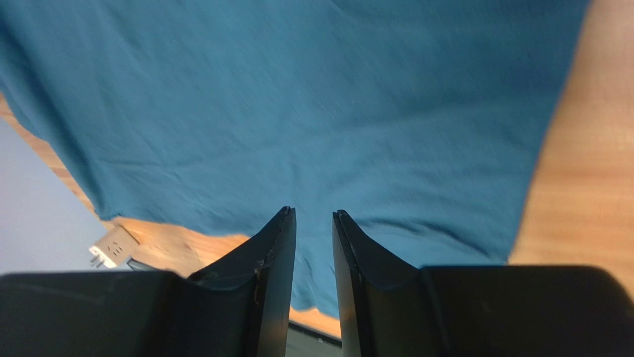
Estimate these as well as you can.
Is it the surface at (100, 314) or the shirt @ (298, 96) that's closer to the camera? the surface at (100, 314)
Could you estimate how far the surface at (539, 338) is from the camera? A rough figure will do. about 29 millimetres
Guess how far the surface at (569, 231) is from the lens. A rough figure will do. about 159 millimetres
Need the closer of the surface at (36, 143) and the surface at (545, 183) to the camera. the surface at (545, 183)
Tell me the distance between the camera and the surface at (416, 169). A rough figure will do. about 184 millimetres
distance from camera to the surface at (401, 200)? A rough figure will do. about 204 millimetres
